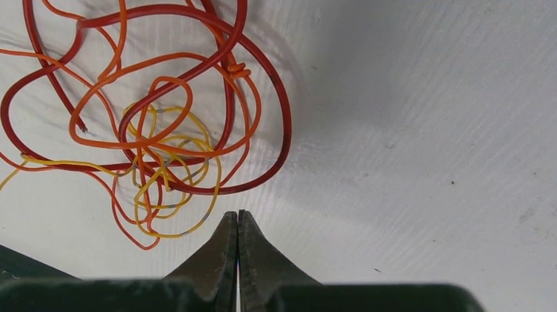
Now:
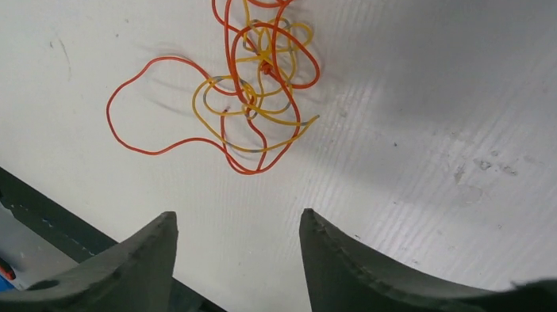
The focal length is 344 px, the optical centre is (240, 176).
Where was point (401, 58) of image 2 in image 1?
[490, 82]
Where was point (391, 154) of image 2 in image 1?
[443, 191]
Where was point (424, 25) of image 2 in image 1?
[540, 40]
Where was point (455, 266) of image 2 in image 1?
[489, 298]
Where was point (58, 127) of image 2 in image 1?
out of view
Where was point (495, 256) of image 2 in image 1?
[540, 292]
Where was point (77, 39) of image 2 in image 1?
out of view
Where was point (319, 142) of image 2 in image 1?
[347, 174]
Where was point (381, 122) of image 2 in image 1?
[439, 156]
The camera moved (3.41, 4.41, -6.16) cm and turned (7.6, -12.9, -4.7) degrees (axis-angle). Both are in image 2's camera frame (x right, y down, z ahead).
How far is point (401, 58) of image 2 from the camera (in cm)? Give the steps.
In image 1: (490, 82)
Lens distortion: small
With the camera's turn undone = (490, 82) rotated by (-7.6, 12.9, 4.7) degrees = (632, 142)
Shift in x = 632 - 401 = 231 px
Pixels from centre = 632 - 240 = 392 px
Depth = (focal length * move right - pixels from centre * move ahead) / shift = (344 * 3.41 - 392 * (-6.16)) / 231 = (1173.04 - (-2414.72)) / 231 = 3587.76 / 231 = 15.5 cm
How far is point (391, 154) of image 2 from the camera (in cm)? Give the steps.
In image 1: (443, 191)
Lens distortion: small
With the camera's turn undone = (443, 191) rotated by (-7.6, 12.9, 4.7) degrees = (567, 269)
Shift in x = 567 - 391 = 176 px
Pixels from centre = 567 - 240 = 327 px
Depth = (focal length * move right - pixels from centre * move ahead) / shift = (344 * 3.41 - 327 * (-6.16)) / 176 = (1173.04 - (-2014.32)) / 176 = 3187.36 / 176 = 18.1 cm
